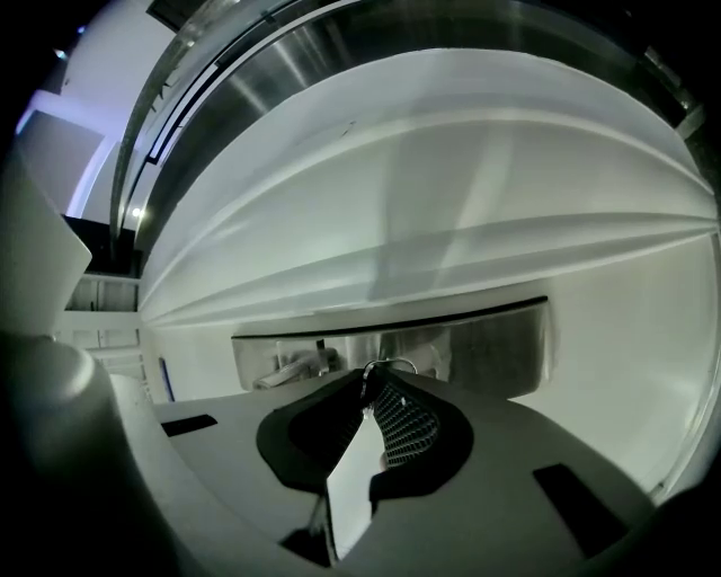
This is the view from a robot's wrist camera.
- Is it the spot at pixel (484, 294) or the spot at pixel (442, 157) that's farther from the camera?
= spot at pixel (484, 294)
- Estimate the distance between the camera and the spot at pixel (437, 197). (in m) Number only.
= 0.088
- ok so the spot at pixel (488, 206) and the spot at pixel (407, 361), which one is further away from the camera in this shot
= spot at pixel (407, 361)
- What's the distance from my viewpoint to the spot at pixel (479, 198) (m)? Number only.
= 0.082
- How far is the spot at pixel (450, 145) from me, looking through this camera (m)? Number only.
= 0.080
